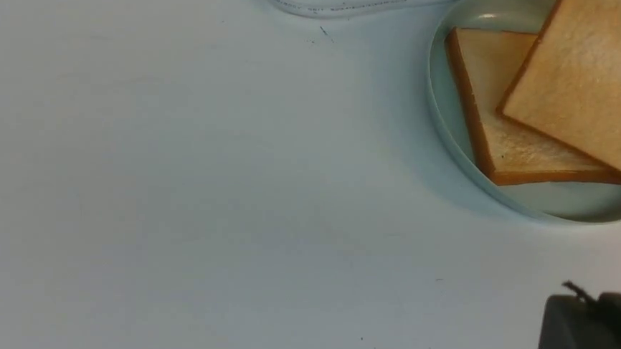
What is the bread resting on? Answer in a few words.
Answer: A pale round plate
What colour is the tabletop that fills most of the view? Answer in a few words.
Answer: White
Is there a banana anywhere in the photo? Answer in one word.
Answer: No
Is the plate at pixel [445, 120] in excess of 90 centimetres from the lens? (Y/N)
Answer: N.
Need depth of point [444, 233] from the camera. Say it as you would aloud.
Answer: Thirty-nine centimetres.
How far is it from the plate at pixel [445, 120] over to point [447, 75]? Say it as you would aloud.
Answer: Four centimetres.
